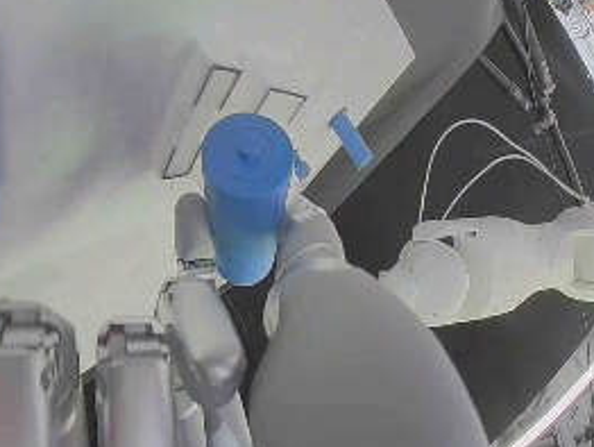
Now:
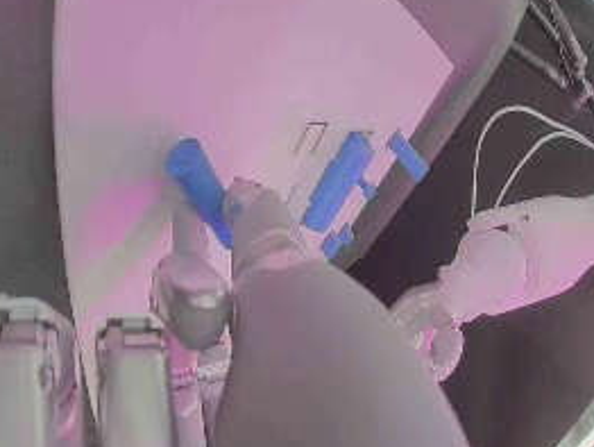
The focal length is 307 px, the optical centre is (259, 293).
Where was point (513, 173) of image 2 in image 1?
[465, 187]
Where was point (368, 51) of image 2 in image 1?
[311, 3]
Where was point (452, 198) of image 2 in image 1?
[399, 199]
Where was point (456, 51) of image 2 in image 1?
[422, 43]
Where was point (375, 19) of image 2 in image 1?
out of view
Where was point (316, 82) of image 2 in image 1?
[235, 25]
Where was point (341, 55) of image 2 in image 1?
out of view
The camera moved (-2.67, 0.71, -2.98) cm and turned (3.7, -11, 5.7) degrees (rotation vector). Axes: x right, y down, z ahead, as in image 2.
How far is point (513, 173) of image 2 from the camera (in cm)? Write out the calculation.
Match in image 1: (465, 187)
Lens distortion: too large to triangulate
Depth ≈ 57.4 cm
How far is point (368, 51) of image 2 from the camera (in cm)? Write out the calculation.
Match in image 1: (311, 3)
Lens distortion: too large to triangulate
Depth ≈ 15.4 cm
